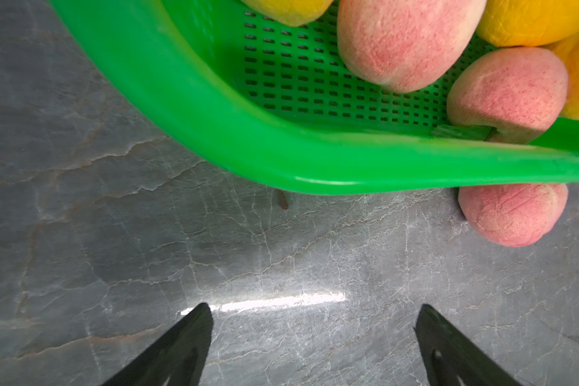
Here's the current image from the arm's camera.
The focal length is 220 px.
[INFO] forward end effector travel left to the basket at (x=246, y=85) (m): 0.089
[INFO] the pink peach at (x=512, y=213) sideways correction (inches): right 6.1
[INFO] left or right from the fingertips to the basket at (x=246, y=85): left
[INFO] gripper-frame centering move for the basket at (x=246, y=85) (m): left 0.041 and up 0.083
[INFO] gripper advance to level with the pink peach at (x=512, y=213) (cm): 8.1
